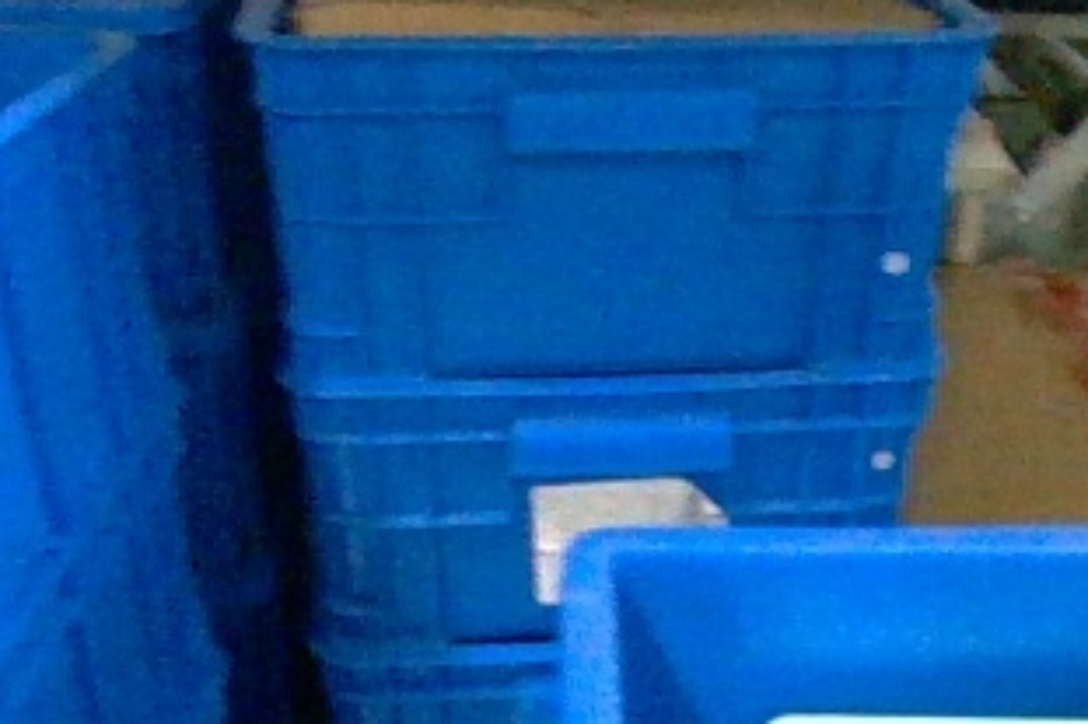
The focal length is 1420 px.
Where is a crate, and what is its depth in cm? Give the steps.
Location: (634, 201)
Opposite edges: (271, 160), (955, 122)
Size in pixels = √((955 - 271)² + (160 - 122)²) = 685 px
True size ≈ 29.6 cm
Depth = focal length × true size / size in pixels = 1420 × 29.6 / 685 = 61.4 cm
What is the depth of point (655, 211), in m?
0.62
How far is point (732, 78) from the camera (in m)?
0.60
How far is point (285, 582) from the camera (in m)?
0.81
